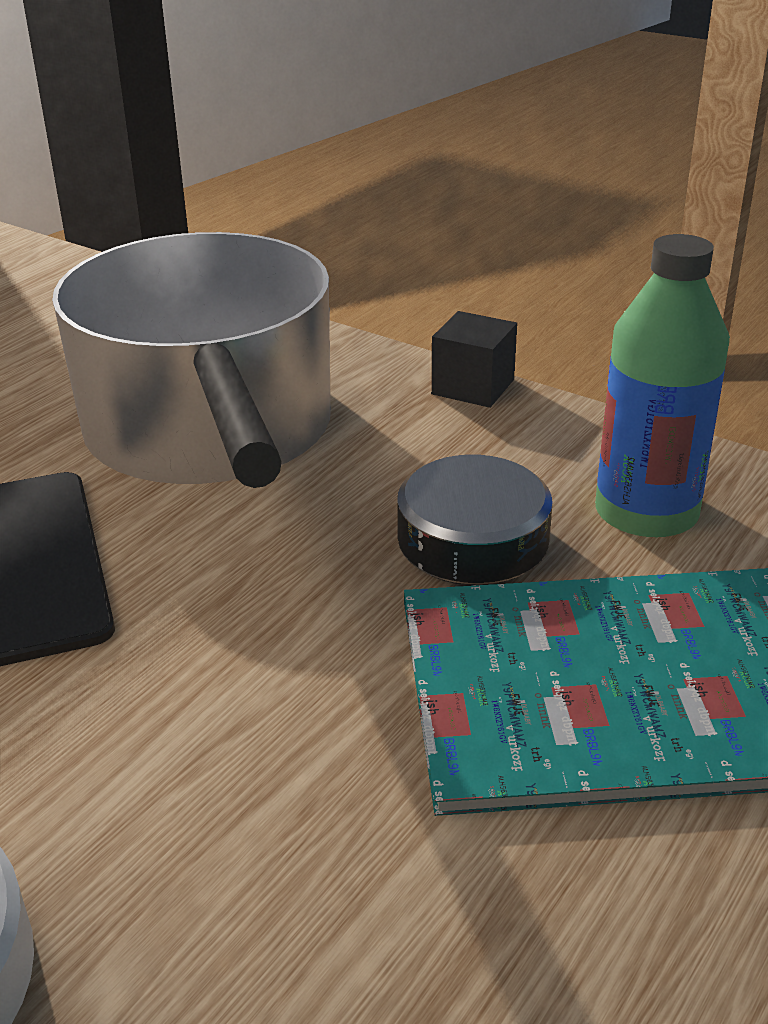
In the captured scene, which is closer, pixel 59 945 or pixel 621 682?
pixel 59 945

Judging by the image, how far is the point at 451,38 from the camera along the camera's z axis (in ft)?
13.68

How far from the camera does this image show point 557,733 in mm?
529

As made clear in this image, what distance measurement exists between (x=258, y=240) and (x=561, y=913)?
19.67 inches

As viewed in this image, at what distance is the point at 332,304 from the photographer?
9.303 feet

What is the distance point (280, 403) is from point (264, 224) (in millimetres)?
2677

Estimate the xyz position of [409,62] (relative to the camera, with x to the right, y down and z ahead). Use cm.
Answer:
(8.8, -155.1, 405.3)

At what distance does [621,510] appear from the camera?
0.67m

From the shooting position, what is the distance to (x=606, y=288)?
2.89 m

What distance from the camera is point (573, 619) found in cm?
59.4

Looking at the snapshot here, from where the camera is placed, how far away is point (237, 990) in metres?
0.44

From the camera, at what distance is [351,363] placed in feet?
2.77

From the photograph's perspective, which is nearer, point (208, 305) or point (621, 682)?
point (621, 682)

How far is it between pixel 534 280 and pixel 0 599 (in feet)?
8.10

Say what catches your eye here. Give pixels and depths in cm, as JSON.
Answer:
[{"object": "block", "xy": [473, 358], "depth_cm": 77.5}, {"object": "bottle", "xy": [663, 395], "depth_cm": 61.5}]

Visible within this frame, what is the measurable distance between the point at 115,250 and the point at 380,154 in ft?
10.27

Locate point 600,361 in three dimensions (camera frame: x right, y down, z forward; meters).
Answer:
(0.475, -0.330, 2.576)

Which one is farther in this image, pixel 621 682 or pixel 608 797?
pixel 621 682
